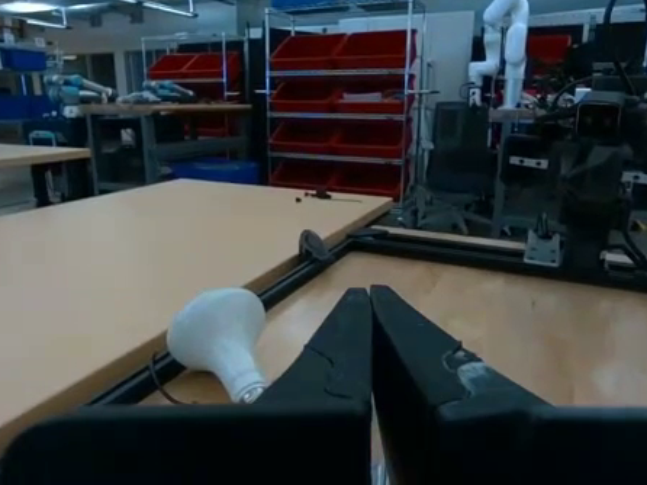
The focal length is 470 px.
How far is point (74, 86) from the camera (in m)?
3.686
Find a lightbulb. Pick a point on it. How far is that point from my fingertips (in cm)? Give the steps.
Where the fingertips would meet: pixel (371, 309), depth ≈ 11.0 cm
Lightbulb: pixel (218, 324), depth ≈ 40.9 cm
Forward = object depth - fingertip depth = 40.9 - 11.0 = 29.9 cm
Right of the fingertips ≈ -10.5 cm
Down from the fingertips ≈ 6.6 cm
Distance = sqrt(forward^2 + right^2 + down^2) = sqrt(29.9^2 + (-10.5)^2 + 6.6^2) = 32.4 cm
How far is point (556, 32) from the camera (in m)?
4.115
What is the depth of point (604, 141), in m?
0.522
